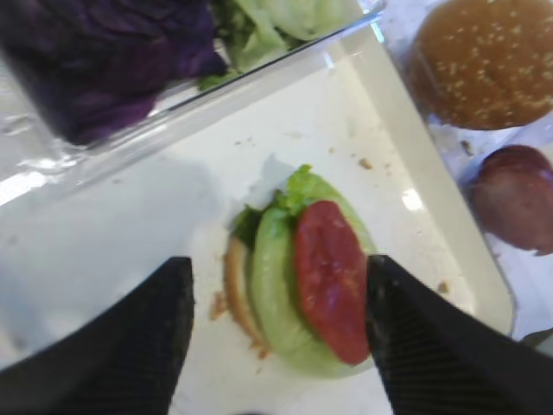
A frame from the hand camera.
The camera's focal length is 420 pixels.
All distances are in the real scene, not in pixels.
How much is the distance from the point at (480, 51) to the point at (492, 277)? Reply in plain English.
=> Looks like 153 millimetres.
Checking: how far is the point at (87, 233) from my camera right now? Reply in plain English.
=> Somewhere near 193 millimetres.
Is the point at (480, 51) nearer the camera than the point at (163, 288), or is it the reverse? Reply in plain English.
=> I'd say the point at (163, 288).
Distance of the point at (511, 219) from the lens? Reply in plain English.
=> It's roughly 288 millimetres from the lens.
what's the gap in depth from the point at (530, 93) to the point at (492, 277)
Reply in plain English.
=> Something like 42 millimetres.
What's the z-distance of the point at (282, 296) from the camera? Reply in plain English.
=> Somewhere near 201 millimetres.
